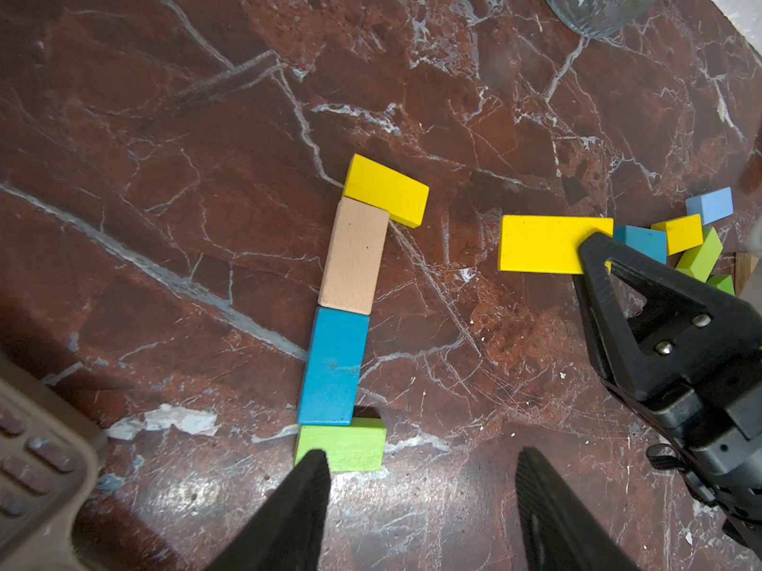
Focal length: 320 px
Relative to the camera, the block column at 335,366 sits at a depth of 18.1 cm.
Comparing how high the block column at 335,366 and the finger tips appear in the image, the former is higher.
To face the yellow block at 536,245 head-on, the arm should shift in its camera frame up.
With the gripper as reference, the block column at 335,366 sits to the left.
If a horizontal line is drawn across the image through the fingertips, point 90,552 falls below it.
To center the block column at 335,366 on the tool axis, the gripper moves 4.9 cm left and 3.2 cm down.
